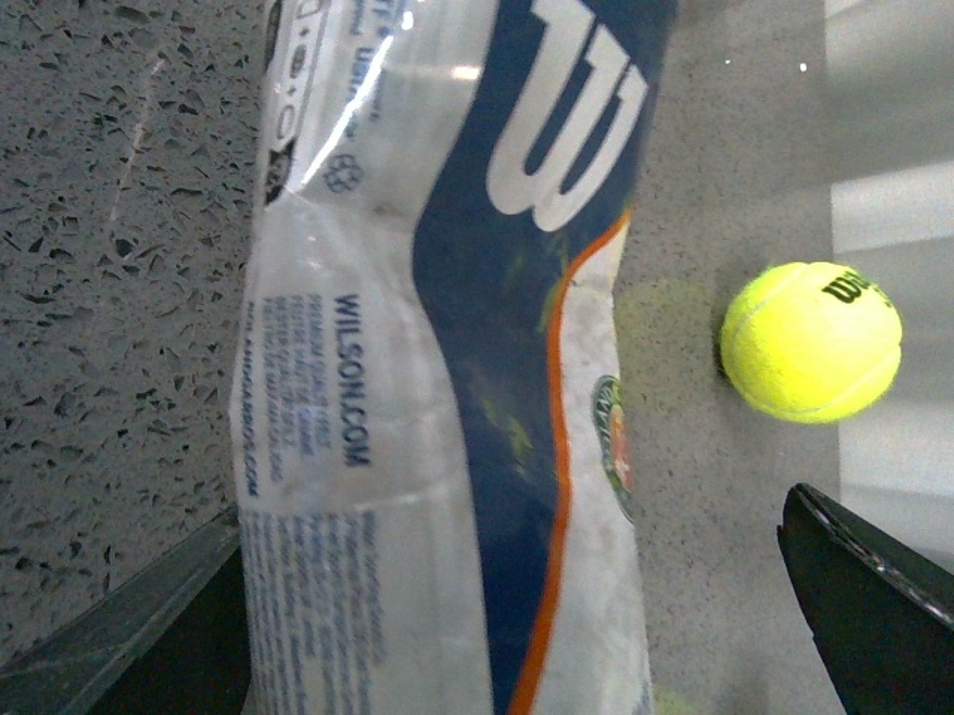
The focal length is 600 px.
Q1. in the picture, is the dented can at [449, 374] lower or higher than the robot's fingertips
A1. higher

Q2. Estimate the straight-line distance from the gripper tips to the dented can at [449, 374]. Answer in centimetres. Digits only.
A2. 3.7

